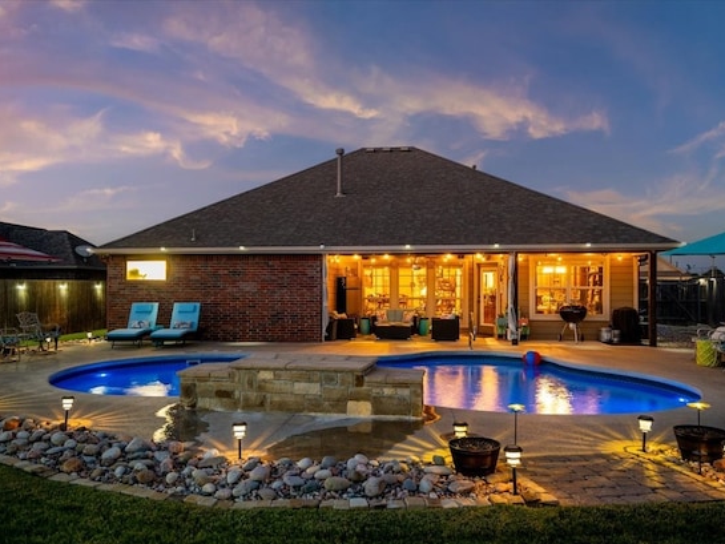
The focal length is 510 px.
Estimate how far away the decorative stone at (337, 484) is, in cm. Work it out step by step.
Endpoints: (323, 484), (351, 484)
Physical size ≈ 22.6 cm
Size in the image = 351 - 323 = 28 px
Distance from the camera = focal length × physical size / size in the image = 510 × 22.6 / 28 = 411.6 cm
